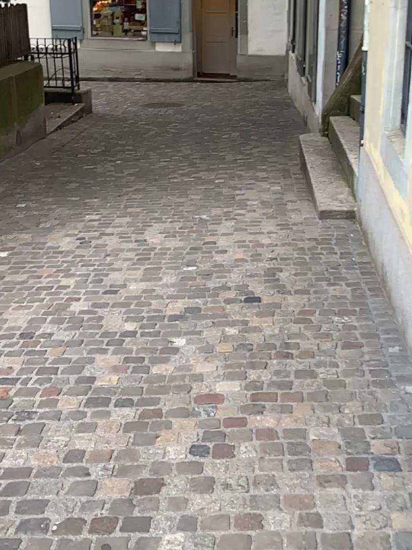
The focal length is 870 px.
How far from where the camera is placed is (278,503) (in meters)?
2.74

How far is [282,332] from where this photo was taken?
4.07 metres

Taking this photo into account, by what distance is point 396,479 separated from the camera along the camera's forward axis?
2.83 metres

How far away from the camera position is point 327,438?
3.11 meters

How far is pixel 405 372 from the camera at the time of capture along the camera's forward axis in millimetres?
3586

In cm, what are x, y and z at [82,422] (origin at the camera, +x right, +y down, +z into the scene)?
(-47, 55, 334)

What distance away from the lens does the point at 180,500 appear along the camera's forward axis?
279cm

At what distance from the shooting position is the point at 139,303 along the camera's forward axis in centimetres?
456

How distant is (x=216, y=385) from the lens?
3.59 metres

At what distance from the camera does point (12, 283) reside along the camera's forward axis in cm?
501
